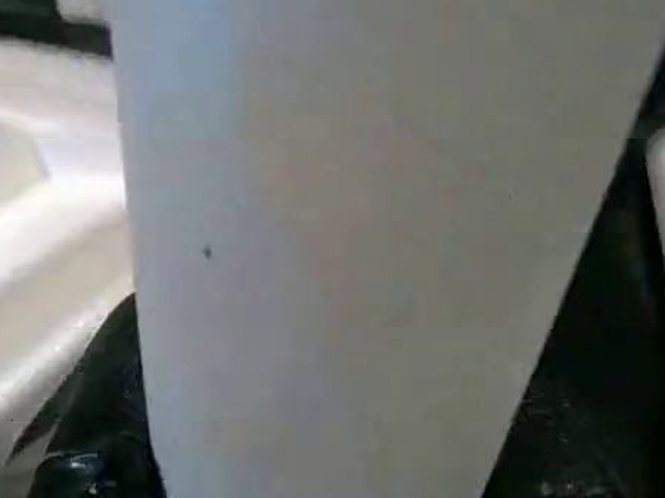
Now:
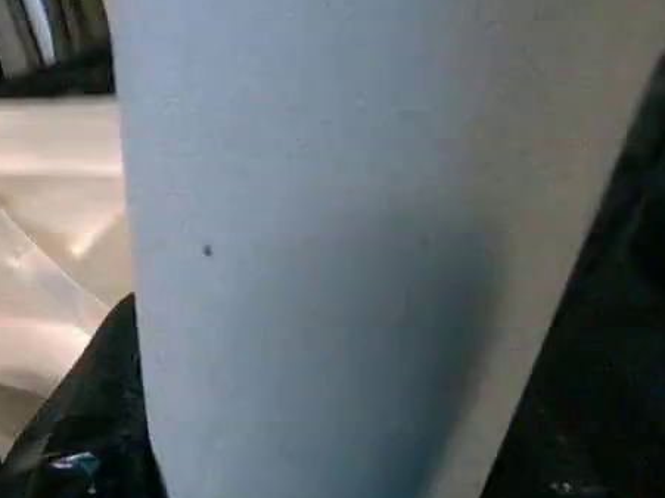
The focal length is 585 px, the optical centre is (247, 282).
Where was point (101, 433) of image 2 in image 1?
on the gripper
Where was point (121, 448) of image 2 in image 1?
on the gripper
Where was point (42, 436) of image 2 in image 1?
on the gripper
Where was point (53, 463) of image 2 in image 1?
on the gripper
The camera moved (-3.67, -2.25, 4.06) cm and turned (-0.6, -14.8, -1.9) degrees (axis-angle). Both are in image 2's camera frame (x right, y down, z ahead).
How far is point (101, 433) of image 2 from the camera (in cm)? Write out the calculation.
Match in image 1: it moves with the camera, so can't triangulate
Depth by eye ≈ 6.6 cm
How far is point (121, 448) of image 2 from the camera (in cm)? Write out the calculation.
Match in image 1: it moves with the camera, so can't triangulate
Depth by eye ≈ 6.5 cm
